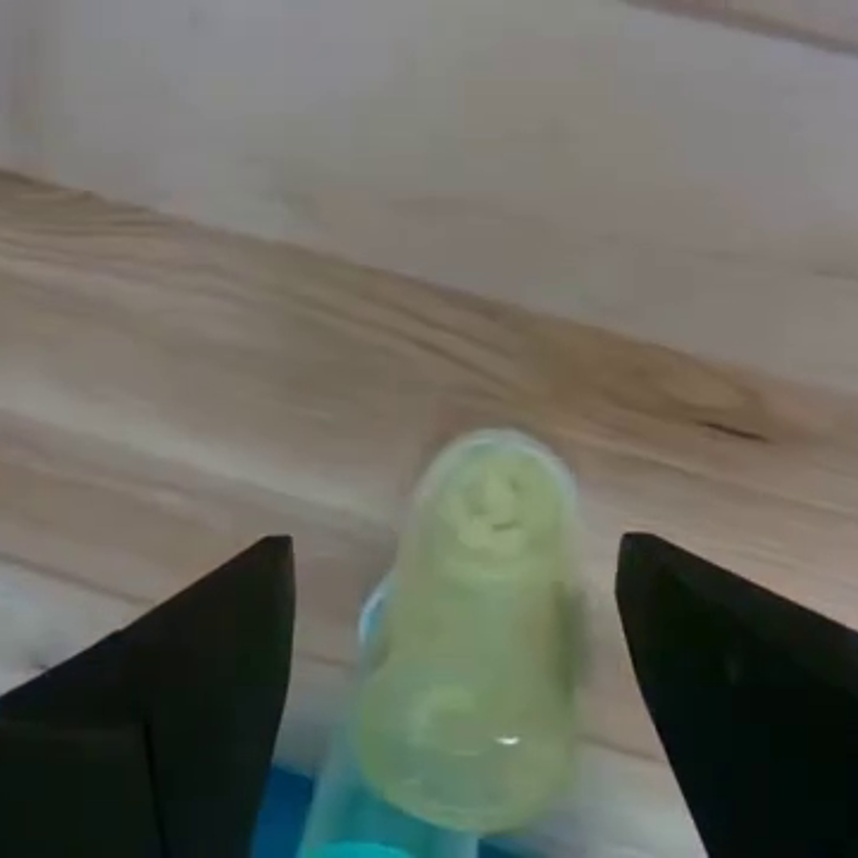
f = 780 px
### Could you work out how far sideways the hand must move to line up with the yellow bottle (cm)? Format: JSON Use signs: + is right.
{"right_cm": 0.6}

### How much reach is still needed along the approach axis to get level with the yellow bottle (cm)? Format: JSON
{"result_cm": 2.0}

